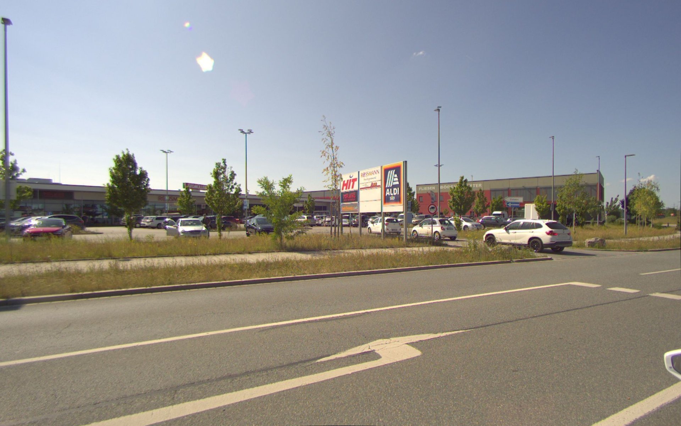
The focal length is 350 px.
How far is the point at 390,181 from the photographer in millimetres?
20935

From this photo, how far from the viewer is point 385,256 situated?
11.5 meters

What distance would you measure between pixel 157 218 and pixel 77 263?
35.4 m

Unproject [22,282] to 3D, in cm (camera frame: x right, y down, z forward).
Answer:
(-635, 126, 692)

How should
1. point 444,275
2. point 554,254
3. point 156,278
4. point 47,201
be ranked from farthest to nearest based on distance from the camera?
point 47,201 > point 554,254 > point 444,275 > point 156,278

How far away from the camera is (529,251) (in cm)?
1431

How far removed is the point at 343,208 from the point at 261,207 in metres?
11.0

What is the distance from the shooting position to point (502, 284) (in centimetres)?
798

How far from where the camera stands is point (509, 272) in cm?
980

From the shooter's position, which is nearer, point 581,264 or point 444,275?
point 444,275

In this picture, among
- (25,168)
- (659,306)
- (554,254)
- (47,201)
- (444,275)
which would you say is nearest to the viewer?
(659,306)

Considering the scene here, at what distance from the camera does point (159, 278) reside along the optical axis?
7.98 meters

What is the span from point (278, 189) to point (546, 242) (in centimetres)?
1291

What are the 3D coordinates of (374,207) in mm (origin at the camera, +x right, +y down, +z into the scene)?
(2010, -497, 22358)

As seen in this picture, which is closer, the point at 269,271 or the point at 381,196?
the point at 269,271

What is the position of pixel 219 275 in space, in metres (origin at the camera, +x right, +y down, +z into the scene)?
(-3.09, 1.44, 8.75)

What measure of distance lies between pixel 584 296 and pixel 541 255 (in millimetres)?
8270

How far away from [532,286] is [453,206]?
80.1 ft

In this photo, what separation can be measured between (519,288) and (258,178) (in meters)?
11.2

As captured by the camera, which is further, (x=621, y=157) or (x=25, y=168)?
(x=621, y=157)

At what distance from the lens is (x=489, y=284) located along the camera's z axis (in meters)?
7.92

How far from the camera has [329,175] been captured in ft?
61.2

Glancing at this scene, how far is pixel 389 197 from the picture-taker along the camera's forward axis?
68.7ft
